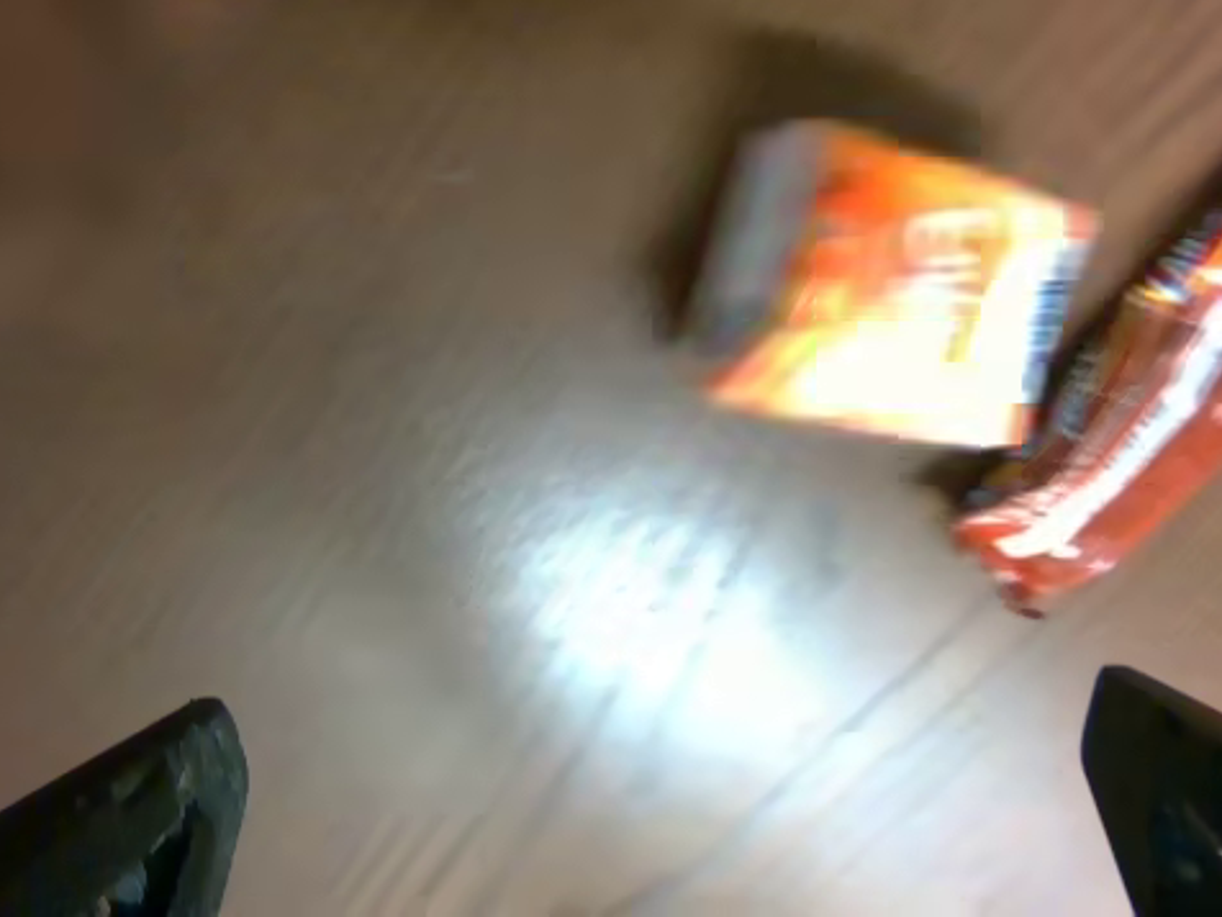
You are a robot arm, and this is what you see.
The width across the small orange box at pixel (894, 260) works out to 7.3 centimeters.
